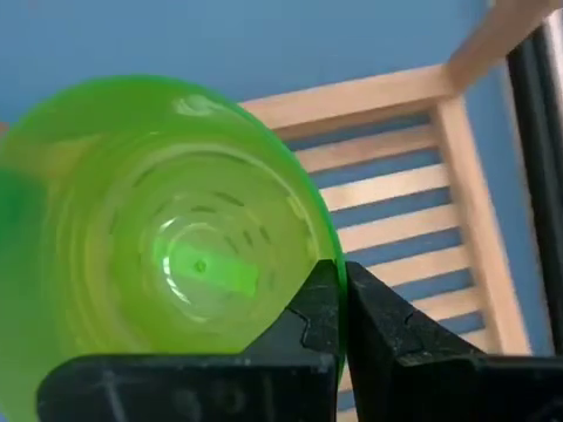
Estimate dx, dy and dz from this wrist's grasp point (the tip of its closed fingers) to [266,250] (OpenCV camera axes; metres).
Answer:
(-0.023, -0.002, 0.050)

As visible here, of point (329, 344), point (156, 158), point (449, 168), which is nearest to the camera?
point (329, 344)

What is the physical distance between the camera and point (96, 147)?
0.14 m

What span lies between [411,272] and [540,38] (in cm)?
16.9

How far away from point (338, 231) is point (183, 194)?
10.4 cm

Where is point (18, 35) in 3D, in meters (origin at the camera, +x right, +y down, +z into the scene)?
(-0.170, -0.113, 0.252)

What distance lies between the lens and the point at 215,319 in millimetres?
161

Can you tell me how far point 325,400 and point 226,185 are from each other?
0.13m

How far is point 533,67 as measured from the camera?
0.23m

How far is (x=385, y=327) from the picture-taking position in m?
0.07

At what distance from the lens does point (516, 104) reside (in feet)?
0.78

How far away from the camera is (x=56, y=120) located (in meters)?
0.12

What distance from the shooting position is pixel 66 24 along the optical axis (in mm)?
253

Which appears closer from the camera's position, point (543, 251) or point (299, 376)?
point (299, 376)

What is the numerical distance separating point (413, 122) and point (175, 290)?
0.17 meters

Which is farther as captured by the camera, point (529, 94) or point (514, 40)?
point (529, 94)

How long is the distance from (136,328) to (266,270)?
5.8 centimetres

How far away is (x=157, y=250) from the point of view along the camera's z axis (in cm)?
16.3

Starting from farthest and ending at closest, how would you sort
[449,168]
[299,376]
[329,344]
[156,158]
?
1. [449,168]
2. [156,158]
3. [329,344]
4. [299,376]

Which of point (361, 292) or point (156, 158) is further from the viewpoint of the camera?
point (156, 158)

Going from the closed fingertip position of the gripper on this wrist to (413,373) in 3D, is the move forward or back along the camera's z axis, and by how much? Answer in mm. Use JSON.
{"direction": "back", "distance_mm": 58}

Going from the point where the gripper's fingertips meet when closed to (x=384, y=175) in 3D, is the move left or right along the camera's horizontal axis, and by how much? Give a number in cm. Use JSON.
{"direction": "right", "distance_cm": 4.7}

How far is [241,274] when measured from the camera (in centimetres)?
16.2

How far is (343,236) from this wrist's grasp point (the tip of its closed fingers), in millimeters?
121

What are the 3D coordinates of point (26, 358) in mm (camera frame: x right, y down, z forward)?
(-84, 49, 129)

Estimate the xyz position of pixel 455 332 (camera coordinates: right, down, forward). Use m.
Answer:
(0.104, 0.072, 0.218)

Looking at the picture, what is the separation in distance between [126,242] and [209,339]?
5.3cm
